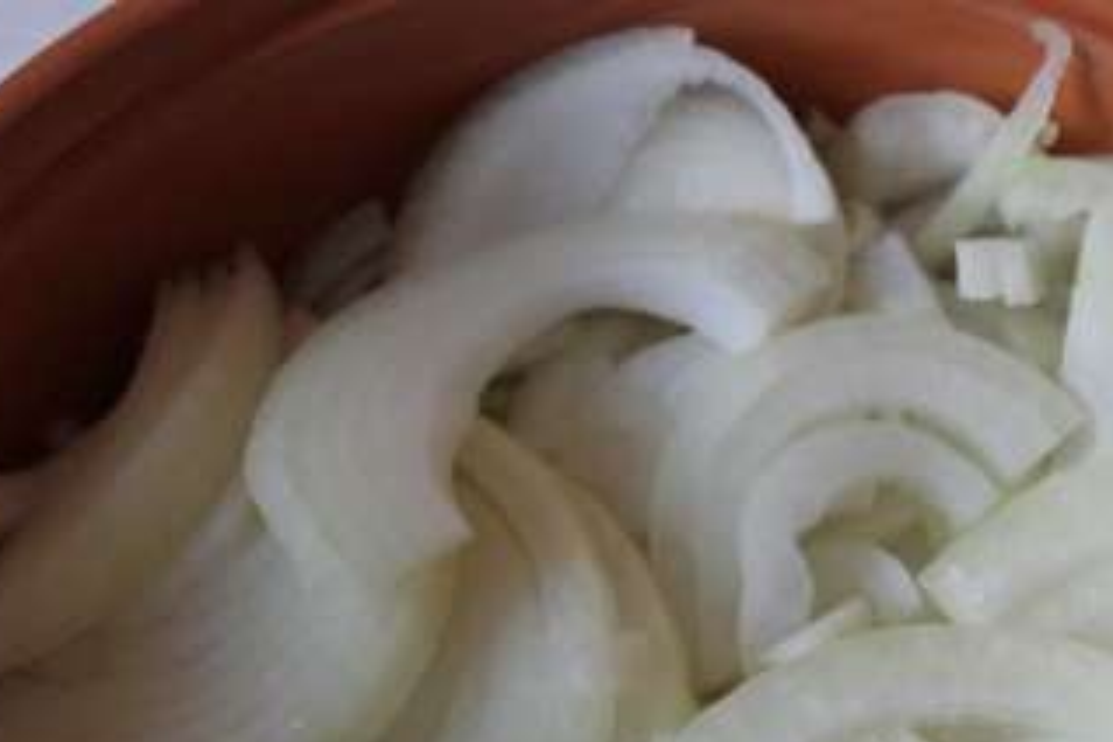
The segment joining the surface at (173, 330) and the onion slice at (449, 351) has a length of 3 cm.
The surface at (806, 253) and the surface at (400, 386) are 4 cm apart.
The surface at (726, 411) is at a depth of 34 cm.
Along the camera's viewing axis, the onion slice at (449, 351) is 33 cm out.
